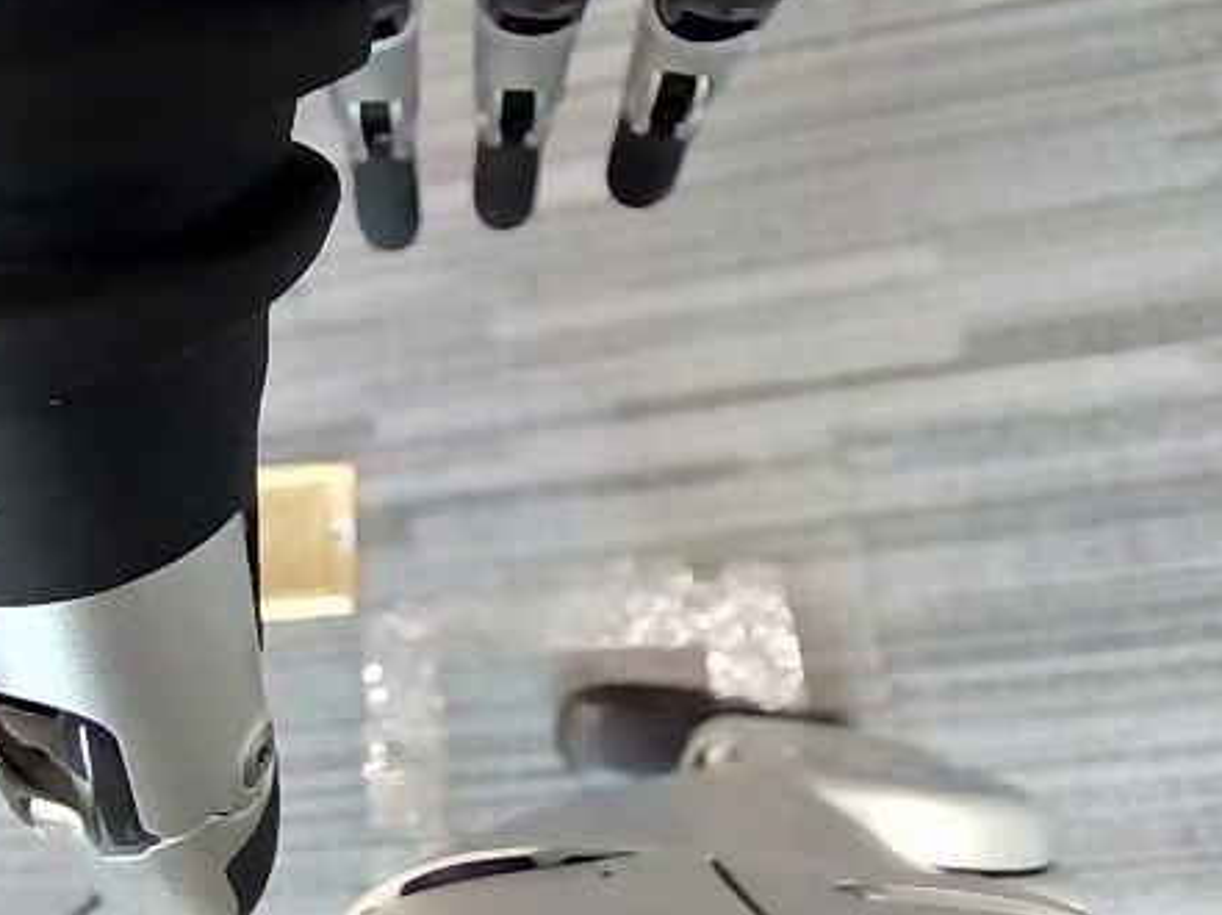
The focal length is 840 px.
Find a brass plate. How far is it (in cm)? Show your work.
Location: (308, 544)
Edges: (308, 461), (308, 616)
Apparent span = 616 - 461 = 155 px
True span ~ 11.4 cm
Depth = focal length * true span / apparent span = 840 * 11.4 / 155 = 61.8 cm
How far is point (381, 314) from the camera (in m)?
0.68
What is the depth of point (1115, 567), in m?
0.56
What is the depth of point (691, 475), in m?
0.61
